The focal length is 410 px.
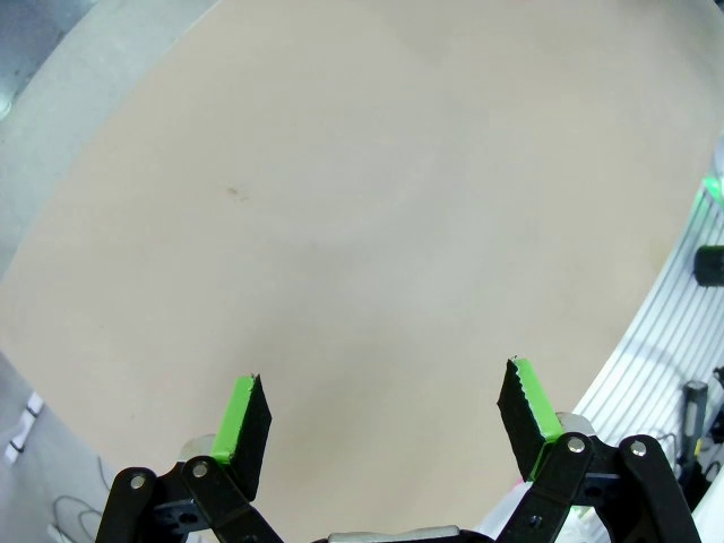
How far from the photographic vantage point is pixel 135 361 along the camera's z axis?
365 millimetres

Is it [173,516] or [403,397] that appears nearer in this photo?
[173,516]

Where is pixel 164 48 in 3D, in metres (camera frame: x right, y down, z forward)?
(-0.669, -0.779, 1.129)

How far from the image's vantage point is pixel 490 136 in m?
0.40

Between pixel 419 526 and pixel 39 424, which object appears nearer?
pixel 419 526

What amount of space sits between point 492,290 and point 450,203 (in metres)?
0.10

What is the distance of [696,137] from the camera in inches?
16.97

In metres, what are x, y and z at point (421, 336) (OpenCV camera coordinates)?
(0.058, 0.057, 0.392)

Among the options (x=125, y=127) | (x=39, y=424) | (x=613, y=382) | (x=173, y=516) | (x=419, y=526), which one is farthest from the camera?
(x=39, y=424)

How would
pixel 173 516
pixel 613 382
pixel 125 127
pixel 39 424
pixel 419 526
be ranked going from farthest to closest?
pixel 39 424 → pixel 613 382 → pixel 419 526 → pixel 125 127 → pixel 173 516

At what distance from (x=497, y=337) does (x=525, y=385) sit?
0.990ft

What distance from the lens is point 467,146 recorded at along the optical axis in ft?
1.29

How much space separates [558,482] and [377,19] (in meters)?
0.45

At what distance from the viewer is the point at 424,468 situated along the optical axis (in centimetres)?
39.5

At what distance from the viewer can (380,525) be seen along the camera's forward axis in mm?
391

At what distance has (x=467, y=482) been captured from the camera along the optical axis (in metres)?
0.40

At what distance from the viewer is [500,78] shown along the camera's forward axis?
398 millimetres

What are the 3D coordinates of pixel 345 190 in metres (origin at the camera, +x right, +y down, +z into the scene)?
(-0.015, -0.082, 0.383)

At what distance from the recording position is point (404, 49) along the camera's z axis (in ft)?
1.27

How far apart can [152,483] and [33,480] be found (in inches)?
76.44

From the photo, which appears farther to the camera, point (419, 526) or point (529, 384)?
point (419, 526)

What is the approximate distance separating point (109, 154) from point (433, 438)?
0.45m

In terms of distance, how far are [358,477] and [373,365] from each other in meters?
0.12
